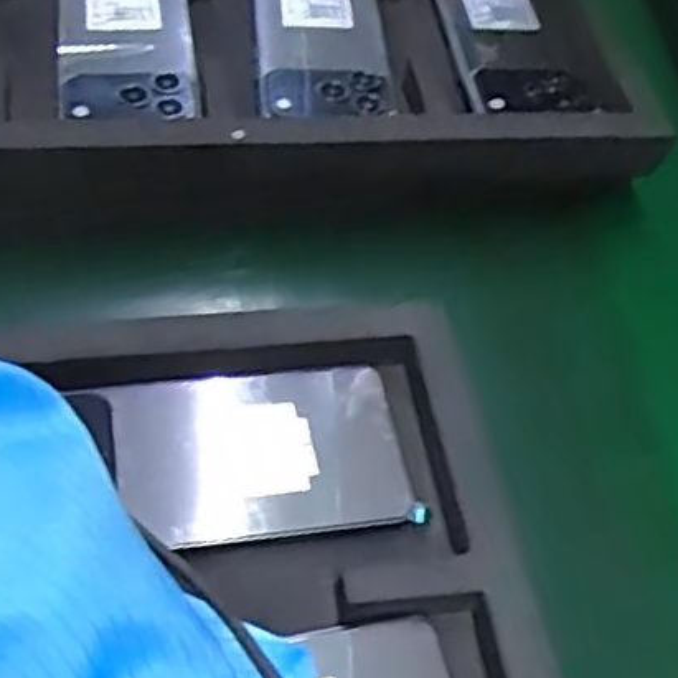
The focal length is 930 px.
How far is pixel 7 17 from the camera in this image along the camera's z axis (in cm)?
55.1

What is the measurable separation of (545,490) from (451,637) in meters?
0.10

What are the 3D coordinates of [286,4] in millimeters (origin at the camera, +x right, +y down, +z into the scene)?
(-35, -214, 605)

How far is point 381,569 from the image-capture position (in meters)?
0.34

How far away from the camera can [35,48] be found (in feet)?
1.72

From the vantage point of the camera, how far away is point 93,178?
47.1 centimetres

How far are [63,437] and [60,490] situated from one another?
0.082 ft

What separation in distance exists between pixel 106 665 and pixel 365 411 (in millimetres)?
536

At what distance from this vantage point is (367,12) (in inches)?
23.85

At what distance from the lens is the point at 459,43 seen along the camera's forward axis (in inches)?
23.09

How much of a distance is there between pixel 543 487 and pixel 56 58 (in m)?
0.35

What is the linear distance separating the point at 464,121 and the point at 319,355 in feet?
0.59

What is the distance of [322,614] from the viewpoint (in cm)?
33.4

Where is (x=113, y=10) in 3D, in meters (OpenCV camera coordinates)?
(-0.141, -0.203, 0.576)

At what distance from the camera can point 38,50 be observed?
0.52 meters

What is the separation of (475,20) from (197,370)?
1.105 feet

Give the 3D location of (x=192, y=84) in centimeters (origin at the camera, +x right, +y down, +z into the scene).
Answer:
(-8.4, -14.3, 52.6)

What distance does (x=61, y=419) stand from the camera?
0.931ft
